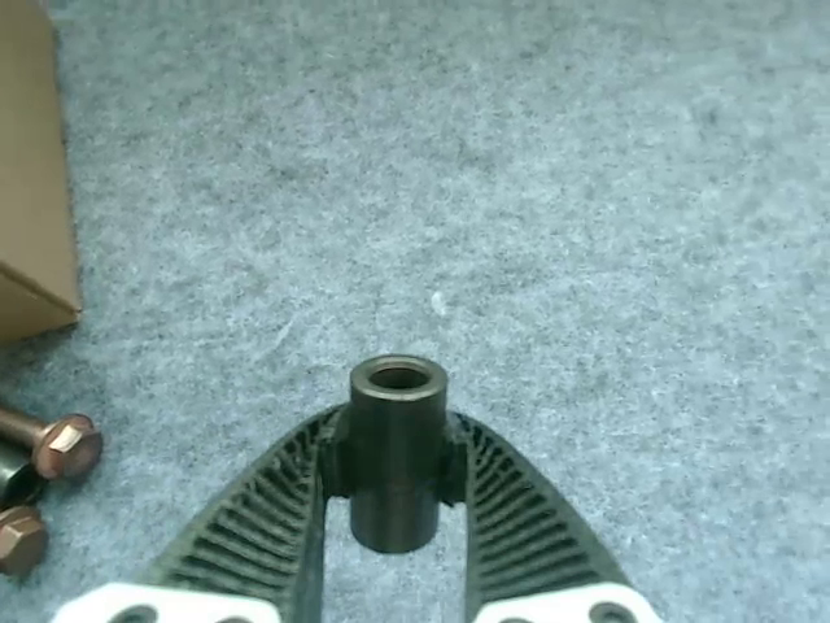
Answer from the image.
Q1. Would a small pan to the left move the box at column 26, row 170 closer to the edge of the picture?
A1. no

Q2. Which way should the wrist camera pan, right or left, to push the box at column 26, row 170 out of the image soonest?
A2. right

